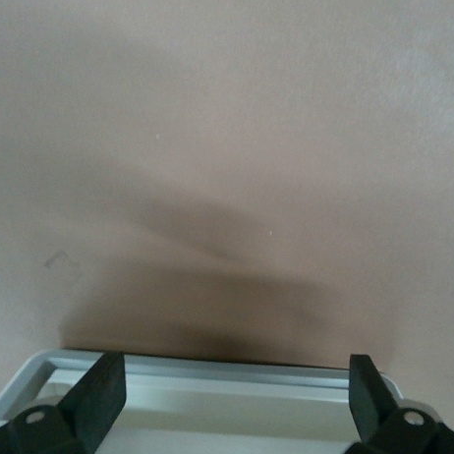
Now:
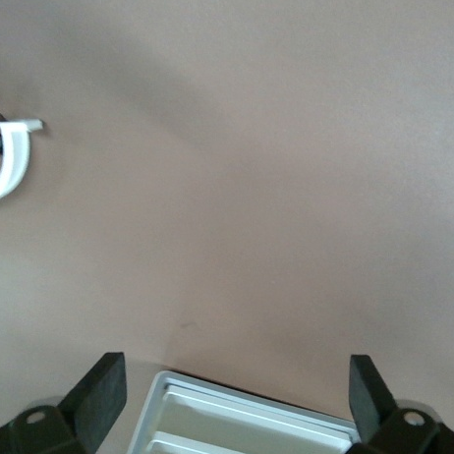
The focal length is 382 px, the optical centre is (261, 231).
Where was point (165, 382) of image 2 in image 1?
[45, 365]
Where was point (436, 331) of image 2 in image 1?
out of view
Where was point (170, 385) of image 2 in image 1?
[56, 370]
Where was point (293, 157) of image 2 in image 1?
out of view
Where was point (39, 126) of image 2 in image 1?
out of view
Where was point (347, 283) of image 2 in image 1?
[286, 102]
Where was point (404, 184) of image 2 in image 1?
out of view
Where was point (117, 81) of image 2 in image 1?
out of view
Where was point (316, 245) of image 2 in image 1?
[207, 35]
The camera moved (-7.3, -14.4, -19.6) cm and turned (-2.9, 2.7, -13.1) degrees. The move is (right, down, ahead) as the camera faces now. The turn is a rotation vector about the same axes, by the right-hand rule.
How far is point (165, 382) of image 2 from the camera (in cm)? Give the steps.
In image 1: (45, 365)
Lens distortion: small
Corrected for the turn = (45, 365) rotated by (2.9, -2.7, 13.1) degrees = (0, 292)
Disparity in x = 0 - 165 = -165 px
Pixels from centre = 0 - 261 = -261 px
Depth = (focal length · move right - pixels from centre · move ahead) / disparity = (382 · (-7.3) - (-261) · (-19.6)) / (-165) = (-2788.6 - 5115.6) / (-165) = -7904.2 / (-165) = 47.9 cm
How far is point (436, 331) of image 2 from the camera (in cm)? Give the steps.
In image 1: out of view, so can't triangulate
Estimated depth ≈ 44.5 cm
